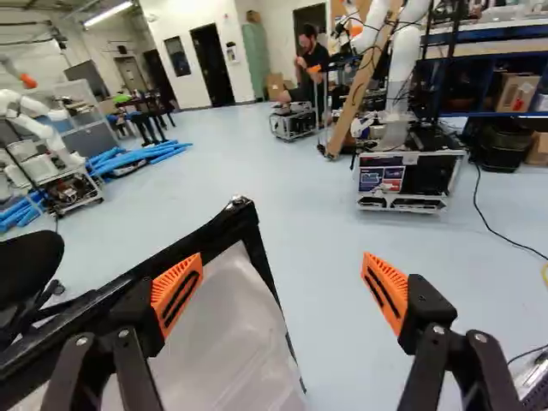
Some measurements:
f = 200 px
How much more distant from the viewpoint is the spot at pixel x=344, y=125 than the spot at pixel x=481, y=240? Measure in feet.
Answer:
2.9 ft.
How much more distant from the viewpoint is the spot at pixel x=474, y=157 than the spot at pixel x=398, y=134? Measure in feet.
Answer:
1.7 ft.
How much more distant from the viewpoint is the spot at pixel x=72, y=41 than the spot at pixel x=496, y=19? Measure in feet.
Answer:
12.8 ft.
